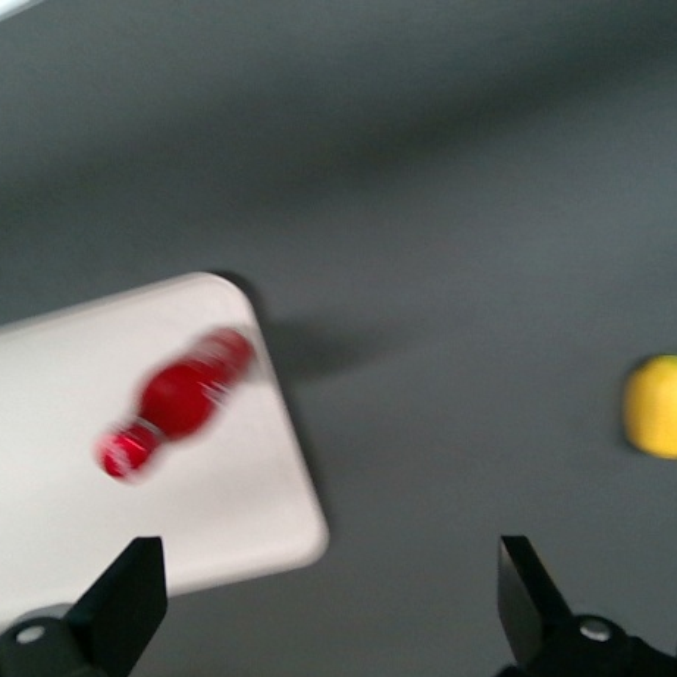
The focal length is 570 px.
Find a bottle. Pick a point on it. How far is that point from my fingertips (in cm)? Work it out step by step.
Where the fingertips would meet: at (325, 547), depth: about 15.5 cm
Bottle: at (182, 395), depth: about 33.5 cm
Ahead = object depth - fingertip depth = 33.5 - 15.5 = 18.0 cm
Right of the fingertips: about -9.6 cm
Down from the fingertips: about -2.8 cm
Distance = sqrt(ahead^2 + right^2 + down^2) = sqrt(18.0^2 + (-9.6)^2 + (-2.8)^2) = 20.6 cm
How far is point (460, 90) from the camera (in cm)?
40.7
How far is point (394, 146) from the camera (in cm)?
41.8
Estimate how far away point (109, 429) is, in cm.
48.0
